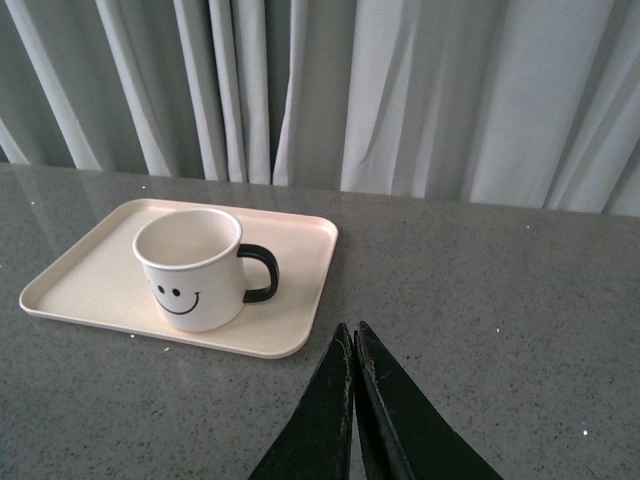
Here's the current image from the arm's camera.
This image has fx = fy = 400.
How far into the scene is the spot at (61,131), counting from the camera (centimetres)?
65.4
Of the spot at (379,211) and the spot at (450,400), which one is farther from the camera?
spot at (379,211)
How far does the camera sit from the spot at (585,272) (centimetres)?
45.4
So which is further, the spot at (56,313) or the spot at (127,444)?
spot at (56,313)
